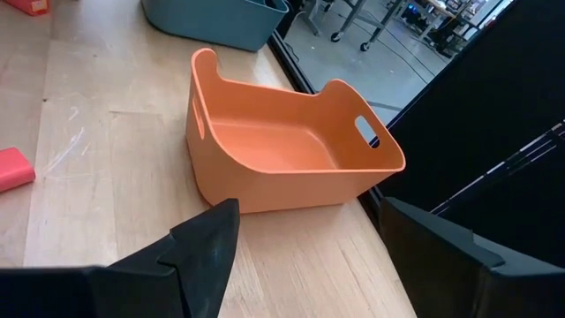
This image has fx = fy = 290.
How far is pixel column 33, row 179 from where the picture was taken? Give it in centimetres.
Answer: Its depth is about 19.0 centimetres.
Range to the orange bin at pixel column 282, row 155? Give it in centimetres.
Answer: 32.6 centimetres from the camera.
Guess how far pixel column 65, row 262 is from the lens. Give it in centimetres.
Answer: Looks like 17.1 centimetres.
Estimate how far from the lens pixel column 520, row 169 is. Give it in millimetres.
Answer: Maybe 961 millimetres.
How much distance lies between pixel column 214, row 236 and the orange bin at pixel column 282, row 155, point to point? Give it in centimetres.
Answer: I get 25.2 centimetres.
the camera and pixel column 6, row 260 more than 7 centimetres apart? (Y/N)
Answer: Y
